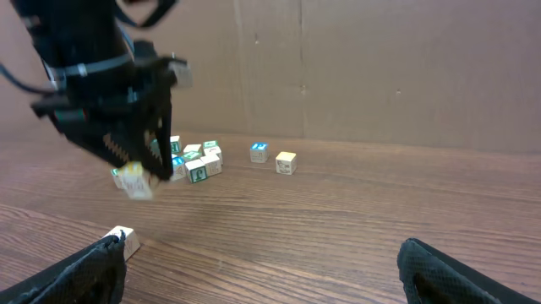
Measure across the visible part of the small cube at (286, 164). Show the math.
Actual size ≈ 4.0 cm
Endpoints: (286, 152), (286, 174)
Size in pixels = 174 - 152 = 22 px
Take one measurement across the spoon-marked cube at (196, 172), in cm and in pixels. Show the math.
Actual size ≈ 3.7 cm
Endpoints: (194, 161), (199, 180)
Size in pixels = sqrt((199 - 194)^2 + (180 - 161)^2) = 20 px
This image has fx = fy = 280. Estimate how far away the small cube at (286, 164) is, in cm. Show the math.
Distance = focal length * actual size / size in pixels = 280 * 4.0 / 22 = 50.9 cm
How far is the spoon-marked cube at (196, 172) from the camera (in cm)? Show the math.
Distance = focal length * actual size / size in pixels = 280 * 3.7 / 20 = 51.8 cm
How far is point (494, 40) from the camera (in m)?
0.454
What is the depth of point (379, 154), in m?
0.546
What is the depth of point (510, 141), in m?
0.504
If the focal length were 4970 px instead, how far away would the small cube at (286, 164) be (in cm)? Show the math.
Distance = focal length * actual size / size in pixels = 4970 * 4.0 / 22 = 903.6 cm
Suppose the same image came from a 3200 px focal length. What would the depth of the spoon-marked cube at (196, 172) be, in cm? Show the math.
Distance = focal length * actual size / size in pixels = 3200 * 3.7 / 20 = 592.0 cm
